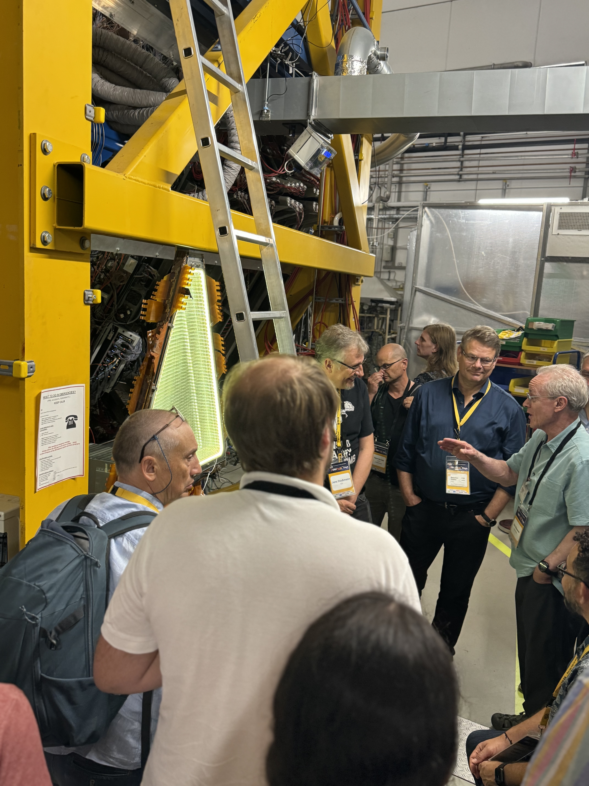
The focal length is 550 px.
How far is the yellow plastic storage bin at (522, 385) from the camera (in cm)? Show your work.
Edge pixels: (511, 394), (532, 376)
Actual size ≈ 30.5 cm
Apparent size = √((532 − 511)² + (394 − 376)²) = 28 px
Distance from the camera = focal length × actual size / apparent size = 550 × 30.5 / 28 = 599.1 cm
